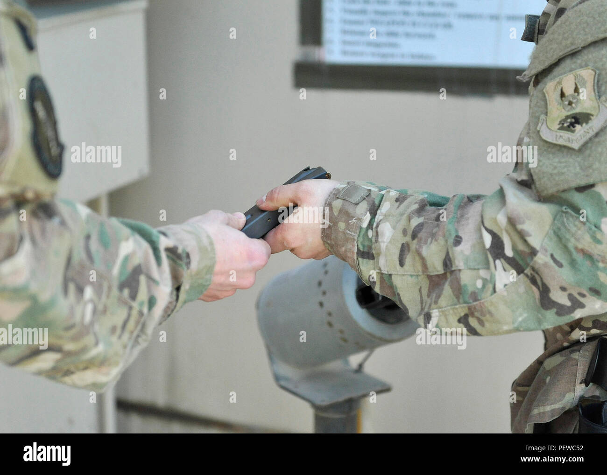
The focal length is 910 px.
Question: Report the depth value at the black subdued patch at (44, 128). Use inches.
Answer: 35.4

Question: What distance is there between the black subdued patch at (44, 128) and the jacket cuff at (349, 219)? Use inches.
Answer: 16.1

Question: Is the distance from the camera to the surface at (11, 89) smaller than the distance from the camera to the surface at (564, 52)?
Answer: Yes.

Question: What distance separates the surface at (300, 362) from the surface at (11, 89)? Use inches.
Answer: 29.1

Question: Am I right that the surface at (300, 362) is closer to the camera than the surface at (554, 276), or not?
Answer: No.

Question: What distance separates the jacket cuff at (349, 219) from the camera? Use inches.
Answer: 45.2

